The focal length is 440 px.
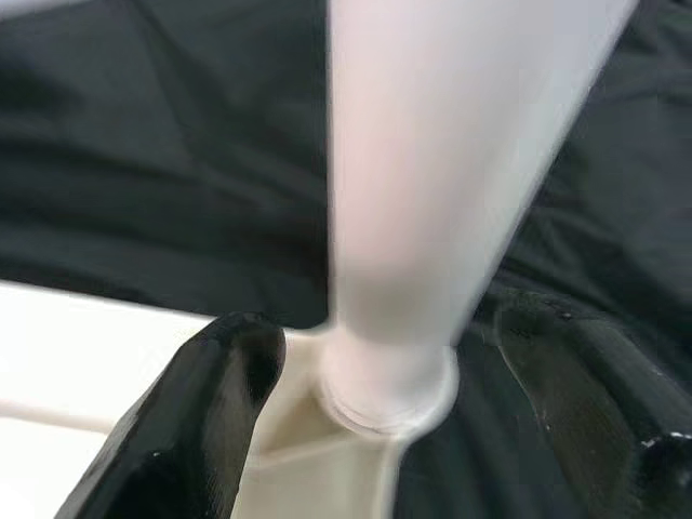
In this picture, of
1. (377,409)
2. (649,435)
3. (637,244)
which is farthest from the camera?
(637,244)

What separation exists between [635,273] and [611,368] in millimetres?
232

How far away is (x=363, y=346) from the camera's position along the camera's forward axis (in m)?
0.130

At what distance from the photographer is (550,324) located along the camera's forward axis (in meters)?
0.080

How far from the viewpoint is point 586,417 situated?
70 millimetres

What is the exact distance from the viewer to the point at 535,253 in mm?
263

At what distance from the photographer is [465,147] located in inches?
3.16

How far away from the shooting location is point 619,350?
0.228 feet

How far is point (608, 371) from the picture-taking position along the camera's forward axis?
6.7 centimetres

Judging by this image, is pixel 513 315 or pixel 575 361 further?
pixel 513 315

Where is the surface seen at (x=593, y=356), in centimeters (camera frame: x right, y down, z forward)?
(3.9, 1.5, 7.0)

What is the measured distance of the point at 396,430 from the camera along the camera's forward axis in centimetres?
18.5

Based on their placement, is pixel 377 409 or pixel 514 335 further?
pixel 377 409

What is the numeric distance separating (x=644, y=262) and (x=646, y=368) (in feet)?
0.781

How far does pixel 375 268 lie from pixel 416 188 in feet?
0.080

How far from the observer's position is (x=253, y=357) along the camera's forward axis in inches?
3.46

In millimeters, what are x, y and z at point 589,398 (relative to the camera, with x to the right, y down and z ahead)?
(38, 22, 69)

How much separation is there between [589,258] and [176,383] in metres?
0.260

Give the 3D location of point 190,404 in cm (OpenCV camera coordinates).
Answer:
(-2.3, 2.1, 6.4)

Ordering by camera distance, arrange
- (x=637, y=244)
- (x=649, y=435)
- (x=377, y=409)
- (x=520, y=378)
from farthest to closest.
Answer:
(x=637, y=244), (x=377, y=409), (x=520, y=378), (x=649, y=435)

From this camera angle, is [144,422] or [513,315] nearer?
[144,422]

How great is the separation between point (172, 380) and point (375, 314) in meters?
0.058
